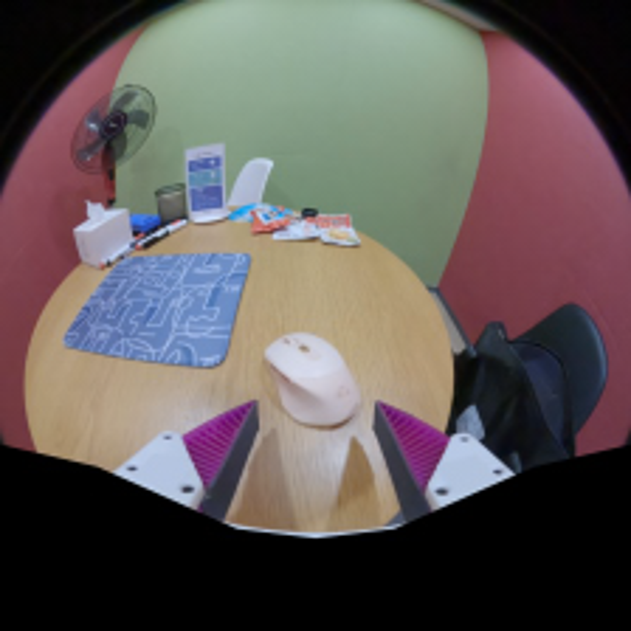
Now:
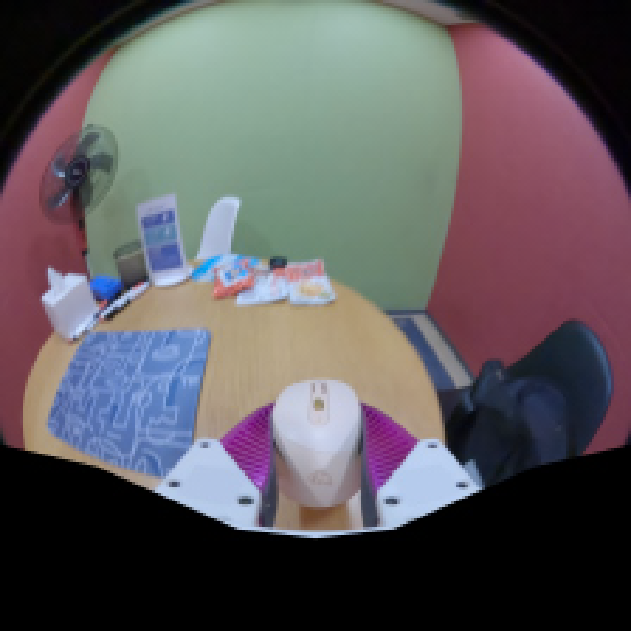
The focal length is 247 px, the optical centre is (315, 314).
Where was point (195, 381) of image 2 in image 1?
[237, 289]
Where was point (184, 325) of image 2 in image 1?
[224, 251]
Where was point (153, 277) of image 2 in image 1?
[192, 215]
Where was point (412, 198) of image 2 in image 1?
[434, 179]
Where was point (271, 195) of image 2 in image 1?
[301, 161]
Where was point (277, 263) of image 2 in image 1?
[309, 213]
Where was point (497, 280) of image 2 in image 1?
[507, 265]
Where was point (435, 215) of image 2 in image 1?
[454, 198]
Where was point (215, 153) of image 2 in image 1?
[250, 118]
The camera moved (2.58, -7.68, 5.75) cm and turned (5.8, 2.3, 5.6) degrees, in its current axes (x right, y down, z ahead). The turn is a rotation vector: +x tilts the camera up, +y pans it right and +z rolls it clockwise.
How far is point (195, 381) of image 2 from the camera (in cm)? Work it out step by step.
Same point in image 1: (237, 289)
Lens distortion: too large to triangulate
Depth: about 28.5 cm
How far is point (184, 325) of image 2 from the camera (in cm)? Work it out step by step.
Same point in image 1: (224, 251)
Lens distortion: too large to triangulate
Depth: about 38.1 cm
